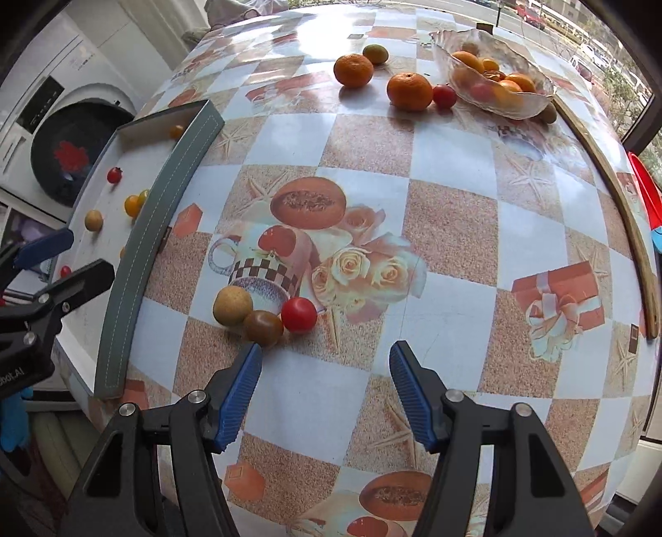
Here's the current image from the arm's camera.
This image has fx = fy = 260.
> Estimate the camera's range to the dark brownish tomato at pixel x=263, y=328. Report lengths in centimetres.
The dark brownish tomato at pixel x=263, y=328 sits about 13.6cm away.
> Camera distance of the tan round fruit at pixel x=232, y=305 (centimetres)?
Maybe 14.0cm.
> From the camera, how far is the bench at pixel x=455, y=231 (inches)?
The bench at pixel x=455, y=231 sits about 5.7in away.
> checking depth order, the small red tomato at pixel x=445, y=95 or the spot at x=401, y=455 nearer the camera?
The nearer one is the spot at x=401, y=455.
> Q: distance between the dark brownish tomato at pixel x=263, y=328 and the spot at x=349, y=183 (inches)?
Looks like 4.3in.
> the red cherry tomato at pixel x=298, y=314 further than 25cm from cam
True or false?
false
